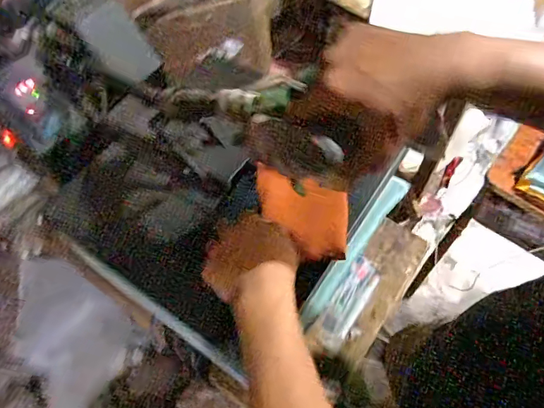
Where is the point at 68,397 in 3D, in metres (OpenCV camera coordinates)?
(-0.691, 0.658, 1.452)

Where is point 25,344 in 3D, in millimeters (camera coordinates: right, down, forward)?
(-841, 480, 1459)

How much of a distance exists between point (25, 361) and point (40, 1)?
3.703 feet

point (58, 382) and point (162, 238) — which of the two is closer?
point (162, 238)

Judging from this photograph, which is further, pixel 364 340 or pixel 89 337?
pixel 89 337

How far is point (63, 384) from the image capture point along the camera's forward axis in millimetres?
1468

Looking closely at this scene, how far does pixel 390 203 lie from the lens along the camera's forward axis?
0.716m

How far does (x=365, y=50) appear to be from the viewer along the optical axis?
30.0 cm

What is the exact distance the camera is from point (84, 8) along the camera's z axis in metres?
1.271

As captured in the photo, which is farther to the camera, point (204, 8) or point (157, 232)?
point (204, 8)

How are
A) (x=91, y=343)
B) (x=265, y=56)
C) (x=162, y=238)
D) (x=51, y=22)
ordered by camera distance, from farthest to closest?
(x=265, y=56), (x=91, y=343), (x=51, y=22), (x=162, y=238)

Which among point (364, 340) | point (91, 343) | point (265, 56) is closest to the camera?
point (364, 340)

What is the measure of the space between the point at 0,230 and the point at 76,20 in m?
0.788

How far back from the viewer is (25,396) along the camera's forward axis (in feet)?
4.515

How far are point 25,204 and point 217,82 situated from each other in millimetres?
857

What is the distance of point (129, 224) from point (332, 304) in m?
0.342

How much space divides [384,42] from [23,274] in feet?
5.305

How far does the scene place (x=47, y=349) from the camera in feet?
4.912

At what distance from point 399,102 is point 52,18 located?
117.5 centimetres

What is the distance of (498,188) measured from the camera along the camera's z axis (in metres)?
0.820

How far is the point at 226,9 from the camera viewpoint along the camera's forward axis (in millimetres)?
1680

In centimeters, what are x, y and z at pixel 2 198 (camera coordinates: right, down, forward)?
(-95.3, -1.9, 151.9)

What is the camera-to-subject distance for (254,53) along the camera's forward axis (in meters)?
1.819
